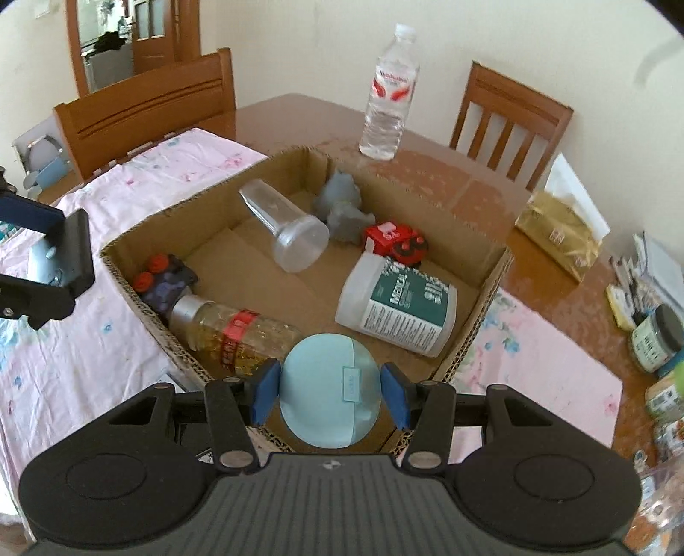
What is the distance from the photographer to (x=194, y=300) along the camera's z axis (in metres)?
0.212

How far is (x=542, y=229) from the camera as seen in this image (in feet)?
1.193

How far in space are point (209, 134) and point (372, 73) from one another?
0.962 m

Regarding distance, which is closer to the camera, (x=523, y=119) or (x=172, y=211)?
(x=172, y=211)

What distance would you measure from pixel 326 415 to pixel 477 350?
200 mm

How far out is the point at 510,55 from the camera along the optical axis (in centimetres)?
72.3

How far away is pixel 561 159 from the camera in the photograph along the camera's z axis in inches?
12.27

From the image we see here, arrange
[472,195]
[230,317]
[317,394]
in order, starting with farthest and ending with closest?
[472,195] > [230,317] > [317,394]

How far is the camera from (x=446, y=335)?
209 millimetres

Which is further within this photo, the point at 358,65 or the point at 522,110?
the point at 358,65

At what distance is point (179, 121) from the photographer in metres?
0.534

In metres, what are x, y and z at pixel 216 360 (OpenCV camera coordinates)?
(-0.075, 0.044, 0.198)

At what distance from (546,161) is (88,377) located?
1.253m

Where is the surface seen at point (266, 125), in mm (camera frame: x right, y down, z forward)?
(-118, -307, 516)

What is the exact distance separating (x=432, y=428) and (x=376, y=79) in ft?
1.488

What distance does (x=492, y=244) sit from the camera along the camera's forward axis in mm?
265

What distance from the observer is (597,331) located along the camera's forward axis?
0.300 metres

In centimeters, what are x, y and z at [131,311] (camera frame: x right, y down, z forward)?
(-18.8, 1.7, 25.8)

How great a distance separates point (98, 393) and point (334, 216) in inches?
10.41

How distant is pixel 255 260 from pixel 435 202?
0.265 m

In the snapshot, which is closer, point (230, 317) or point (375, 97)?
point (230, 317)

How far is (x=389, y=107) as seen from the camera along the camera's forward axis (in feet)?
1.292

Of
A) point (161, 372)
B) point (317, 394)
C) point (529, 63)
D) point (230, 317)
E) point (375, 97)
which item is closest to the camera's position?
point (317, 394)
